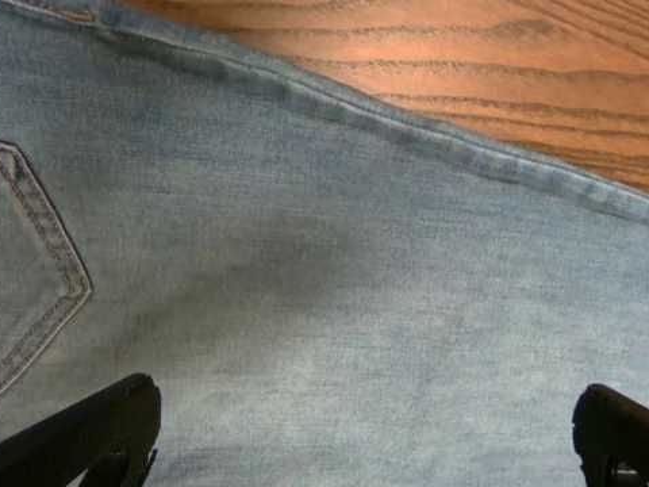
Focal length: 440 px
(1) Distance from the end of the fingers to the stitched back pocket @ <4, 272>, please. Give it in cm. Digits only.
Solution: 17.3
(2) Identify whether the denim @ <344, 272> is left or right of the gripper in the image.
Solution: left
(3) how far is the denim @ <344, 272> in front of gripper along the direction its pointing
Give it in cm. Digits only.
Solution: 11.3
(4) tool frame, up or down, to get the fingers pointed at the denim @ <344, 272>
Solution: down
